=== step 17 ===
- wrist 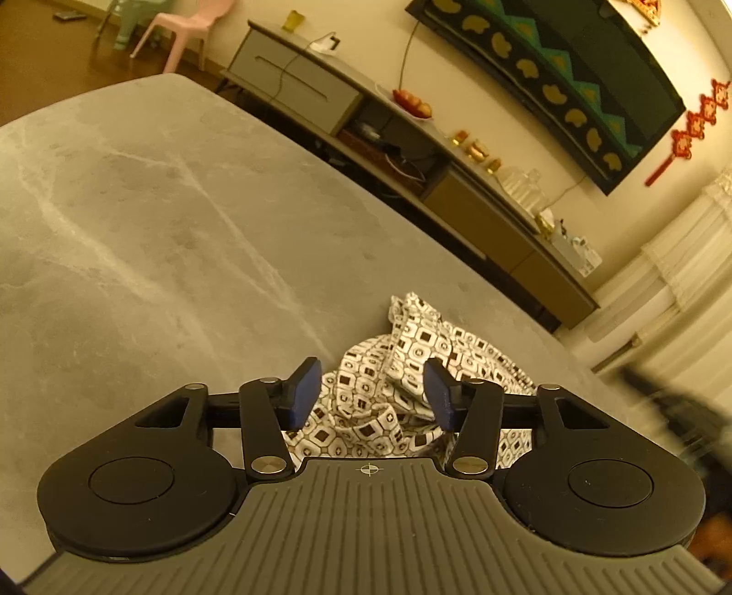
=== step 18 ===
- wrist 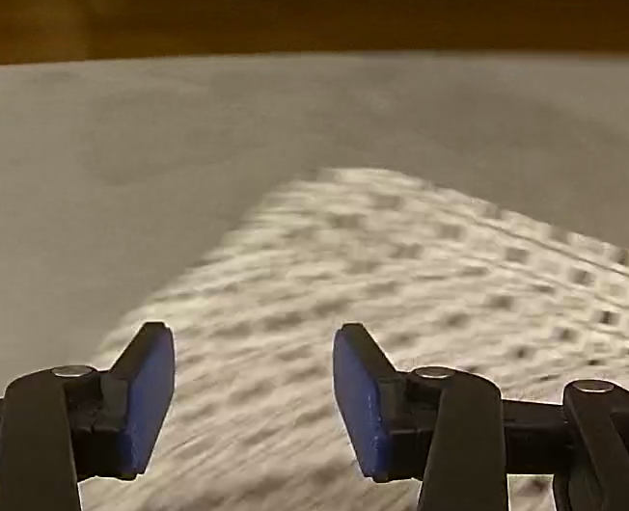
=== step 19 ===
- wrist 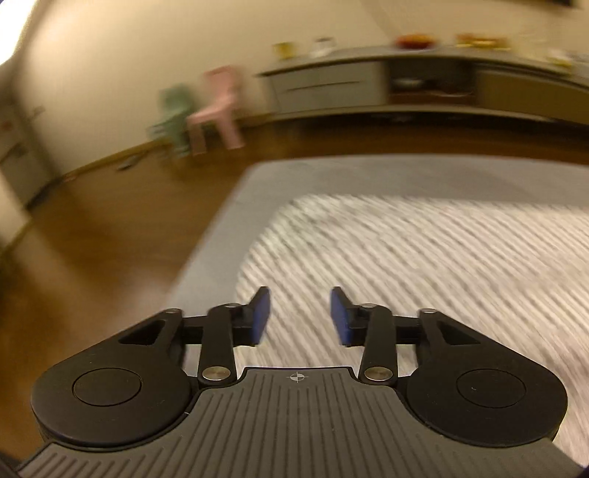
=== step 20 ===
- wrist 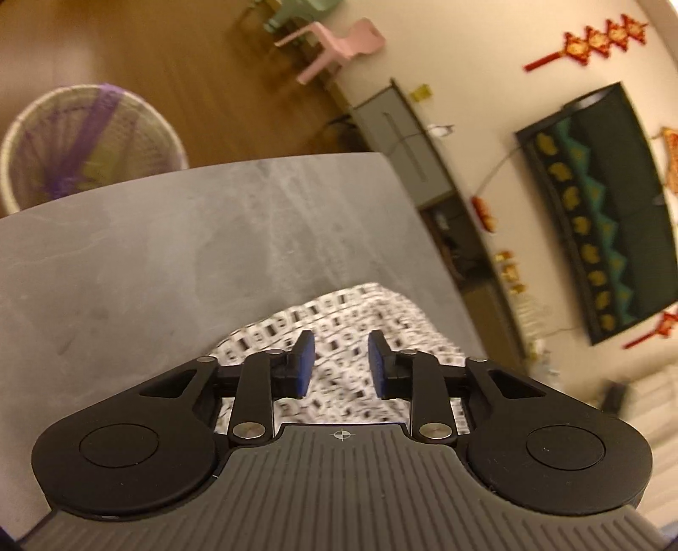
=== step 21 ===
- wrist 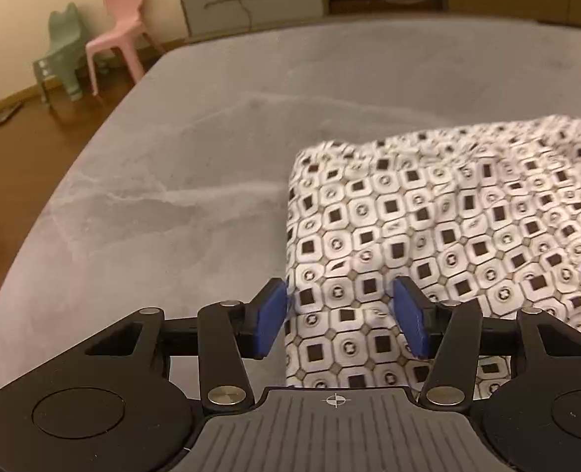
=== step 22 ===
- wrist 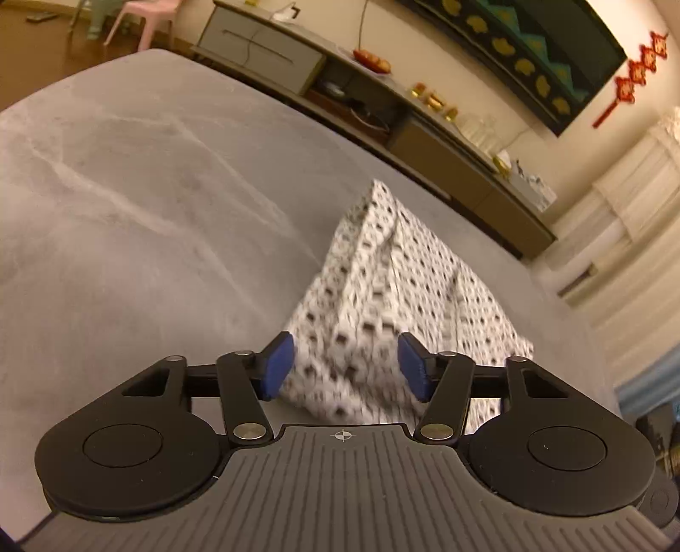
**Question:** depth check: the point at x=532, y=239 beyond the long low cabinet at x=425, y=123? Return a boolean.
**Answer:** True

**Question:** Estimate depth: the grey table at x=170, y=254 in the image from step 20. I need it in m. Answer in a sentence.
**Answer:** From where the picture was taken, the grey table at x=170, y=254 in the image from step 20 is about 0.15 m away.

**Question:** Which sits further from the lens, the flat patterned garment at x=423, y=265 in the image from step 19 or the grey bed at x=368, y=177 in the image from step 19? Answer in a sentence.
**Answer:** Of the grey bed at x=368, y=177 in the image from step 19 and the flat patterned garment at x=423, y=265 in the image from step 19, the one with the larger depth is the grey bed.

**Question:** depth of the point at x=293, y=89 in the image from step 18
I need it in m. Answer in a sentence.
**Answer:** From the lens, the point at x=293, y=89 in the image from step 18 is about 0.42 m away.

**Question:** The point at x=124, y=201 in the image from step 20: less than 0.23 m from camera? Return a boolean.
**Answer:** True

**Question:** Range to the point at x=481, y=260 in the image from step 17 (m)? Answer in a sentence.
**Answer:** Seen from the camera, the point at x=481, y=260 in the image from step 17 lies at a depth of 1.75 m.

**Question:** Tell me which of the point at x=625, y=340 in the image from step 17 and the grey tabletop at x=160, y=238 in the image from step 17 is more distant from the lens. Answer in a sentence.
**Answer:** Checking the point at x=625, y=340 in the image from step 17 against the grey tabletop at x=160, y=238 in the image from step 17, the farther from the camera turns out to be the point at x=625, y=340 in the image from step 17.

